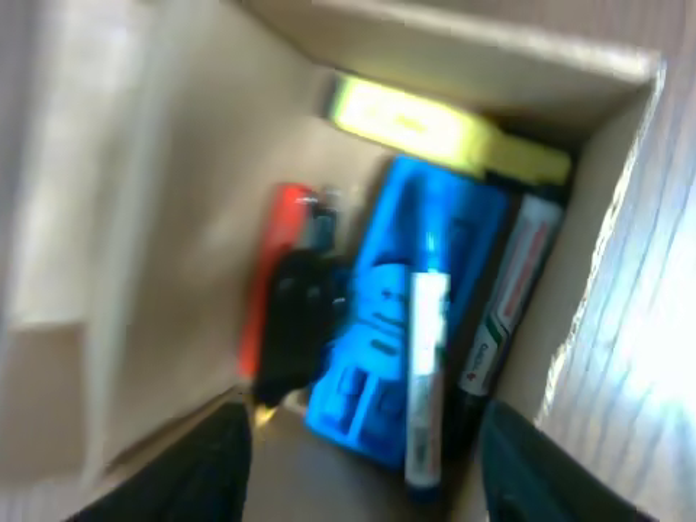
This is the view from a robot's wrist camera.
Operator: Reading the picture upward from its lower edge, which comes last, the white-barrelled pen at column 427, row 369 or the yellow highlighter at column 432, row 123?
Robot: the yellow highlighter
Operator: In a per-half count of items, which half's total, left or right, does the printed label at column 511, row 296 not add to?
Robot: left
